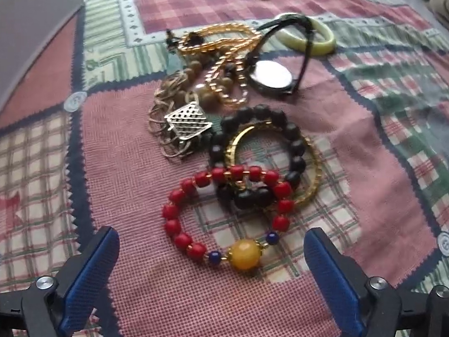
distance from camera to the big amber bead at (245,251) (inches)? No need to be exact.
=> 5 inches
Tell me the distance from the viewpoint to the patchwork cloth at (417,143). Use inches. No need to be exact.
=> 7 inches
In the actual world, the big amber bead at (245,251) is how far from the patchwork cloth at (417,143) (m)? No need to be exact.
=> 0.20 metres
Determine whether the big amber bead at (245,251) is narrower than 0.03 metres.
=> Yes
